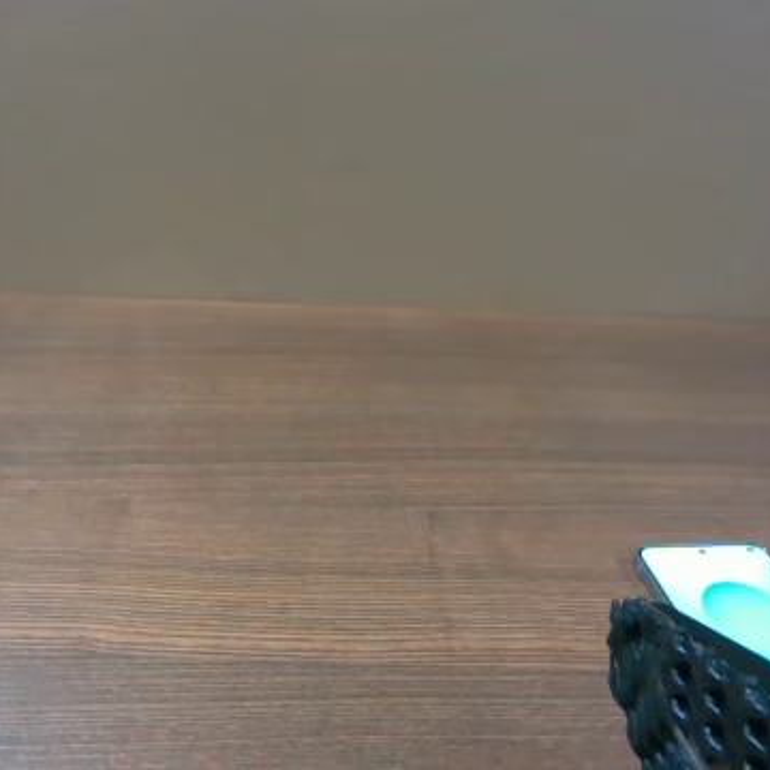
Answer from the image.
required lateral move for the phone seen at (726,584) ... right
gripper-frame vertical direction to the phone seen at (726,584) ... down
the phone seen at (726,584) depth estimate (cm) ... 34
